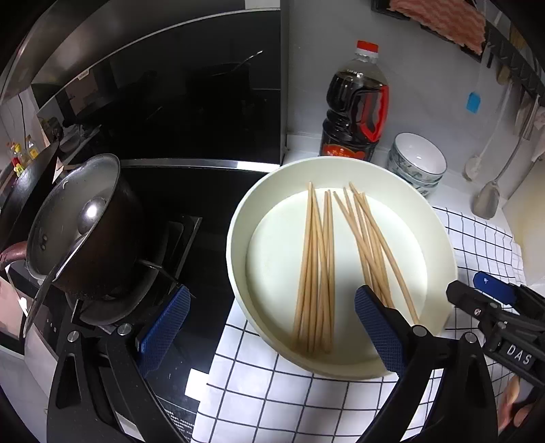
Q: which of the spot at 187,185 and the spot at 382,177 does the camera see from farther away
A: The spot at 187,185 lies farther out.
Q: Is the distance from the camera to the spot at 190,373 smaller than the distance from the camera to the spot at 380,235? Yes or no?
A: Yes
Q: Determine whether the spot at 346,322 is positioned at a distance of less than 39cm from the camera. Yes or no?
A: Yes
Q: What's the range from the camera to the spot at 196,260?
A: Looks like 28.8cm.
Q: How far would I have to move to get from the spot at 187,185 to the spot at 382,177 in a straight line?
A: Roughly 34.6cm.
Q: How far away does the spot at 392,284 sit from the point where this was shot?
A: About 23.7cm from the camera.
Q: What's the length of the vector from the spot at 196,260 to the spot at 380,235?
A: About 27.0cm, straight-line.
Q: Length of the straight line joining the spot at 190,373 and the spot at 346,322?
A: I'd say 19.6cm.
